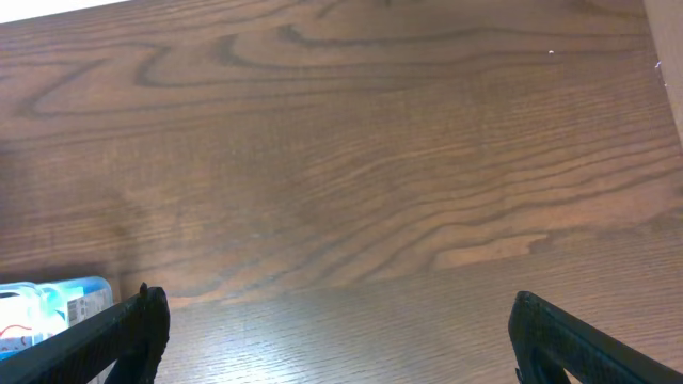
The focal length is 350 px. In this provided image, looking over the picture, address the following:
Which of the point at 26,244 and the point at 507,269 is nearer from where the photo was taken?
the point at 507,269

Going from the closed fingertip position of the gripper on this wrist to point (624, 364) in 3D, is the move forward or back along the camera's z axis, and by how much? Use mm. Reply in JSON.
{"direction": "back", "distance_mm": 34}

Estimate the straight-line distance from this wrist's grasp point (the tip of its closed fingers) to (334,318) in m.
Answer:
0.27

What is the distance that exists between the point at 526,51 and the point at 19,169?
1.861 ft

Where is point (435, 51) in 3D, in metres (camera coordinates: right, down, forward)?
(0.104, -0.149, 0.369)

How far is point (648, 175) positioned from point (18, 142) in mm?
674

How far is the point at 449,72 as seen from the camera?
0.37m

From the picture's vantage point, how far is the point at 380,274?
353 mm

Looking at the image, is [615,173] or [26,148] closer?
[615,173]

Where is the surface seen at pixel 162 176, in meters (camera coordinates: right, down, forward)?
(-0.189, -0.015, 0.372)

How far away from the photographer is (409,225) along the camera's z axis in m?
0.35

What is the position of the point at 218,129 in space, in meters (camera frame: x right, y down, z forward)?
(-0.130, -0.066, 0.373)

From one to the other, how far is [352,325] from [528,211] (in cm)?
21.3

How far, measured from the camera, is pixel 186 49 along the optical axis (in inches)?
15.07

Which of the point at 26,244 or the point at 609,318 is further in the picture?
the point at 26,244

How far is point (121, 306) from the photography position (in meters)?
0.08

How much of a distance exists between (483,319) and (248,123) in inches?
12.47

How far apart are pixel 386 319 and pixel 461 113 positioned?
8.90 inches

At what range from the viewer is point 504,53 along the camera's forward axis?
1.201ft

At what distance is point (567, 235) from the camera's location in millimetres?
347

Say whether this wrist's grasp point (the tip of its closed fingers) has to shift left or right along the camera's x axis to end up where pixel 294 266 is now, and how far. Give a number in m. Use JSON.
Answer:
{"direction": "left", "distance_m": 0.046}

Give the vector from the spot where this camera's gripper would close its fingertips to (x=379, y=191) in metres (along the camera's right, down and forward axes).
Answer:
(0.043, -0.034, 0.265)

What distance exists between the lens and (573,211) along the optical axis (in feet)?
1.15

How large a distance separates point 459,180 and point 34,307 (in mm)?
430

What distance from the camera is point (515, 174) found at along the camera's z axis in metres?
0.35
